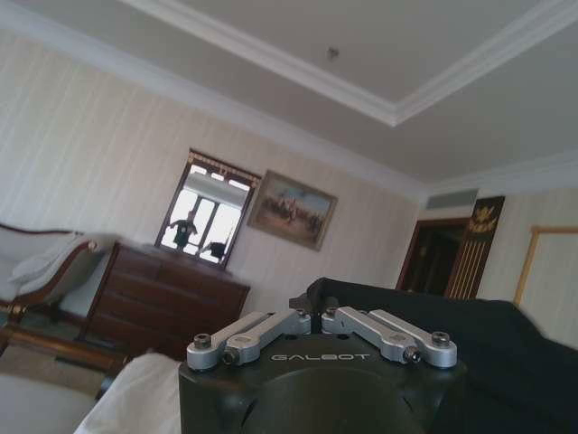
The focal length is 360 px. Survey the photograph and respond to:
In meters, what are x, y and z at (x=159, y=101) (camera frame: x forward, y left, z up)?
(3.283, 1.205, 1.106)

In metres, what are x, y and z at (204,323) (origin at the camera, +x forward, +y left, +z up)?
(2.903, 0.695, -0.829)

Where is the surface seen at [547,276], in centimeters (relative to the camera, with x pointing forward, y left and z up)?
(218.0, -159.1, -33.8)

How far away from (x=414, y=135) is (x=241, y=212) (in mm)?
1677

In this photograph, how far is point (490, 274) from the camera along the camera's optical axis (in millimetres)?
2602

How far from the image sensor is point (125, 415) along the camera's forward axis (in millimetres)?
1024

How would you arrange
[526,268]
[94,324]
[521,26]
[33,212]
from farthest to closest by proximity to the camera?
[33,212]
[94,324]
[526,268]
[521,26]

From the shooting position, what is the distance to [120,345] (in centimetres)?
276.3

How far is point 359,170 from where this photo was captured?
146.42 inches

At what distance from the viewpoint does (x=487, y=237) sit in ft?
8.998

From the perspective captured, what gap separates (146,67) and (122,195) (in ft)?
3.872

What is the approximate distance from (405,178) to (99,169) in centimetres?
301.7

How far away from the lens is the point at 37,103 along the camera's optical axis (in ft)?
9.994

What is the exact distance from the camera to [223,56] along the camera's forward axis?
2.639 metres

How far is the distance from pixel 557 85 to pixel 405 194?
208.1cm

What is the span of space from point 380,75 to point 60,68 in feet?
8.962

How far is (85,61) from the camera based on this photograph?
3139 millimetres

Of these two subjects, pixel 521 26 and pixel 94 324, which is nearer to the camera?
pixel 521 26

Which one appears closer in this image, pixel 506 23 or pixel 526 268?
pixel 506 23

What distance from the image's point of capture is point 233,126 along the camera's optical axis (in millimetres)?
3437

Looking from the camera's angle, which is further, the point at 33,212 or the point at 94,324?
the point at 33,212

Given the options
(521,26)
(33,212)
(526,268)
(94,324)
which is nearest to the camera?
(521,26)

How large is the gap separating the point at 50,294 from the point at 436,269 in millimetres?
3163
